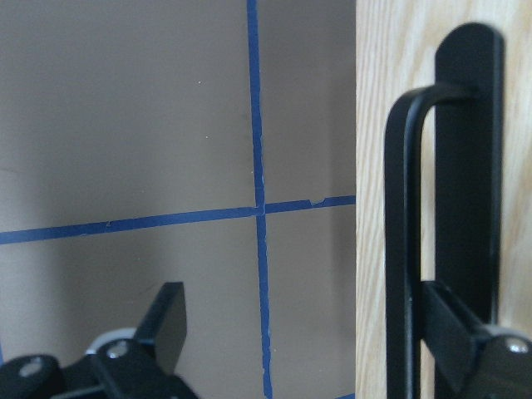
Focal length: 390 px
Query: Which side of the fingers is the handle bar at (402, 249) on, and how far over?
Result: Right 1.4 in.
Query: Teleop question: on the wrist feed, do I drive up or down to aim at the handle bar at (402, 249)?
Result: Up.
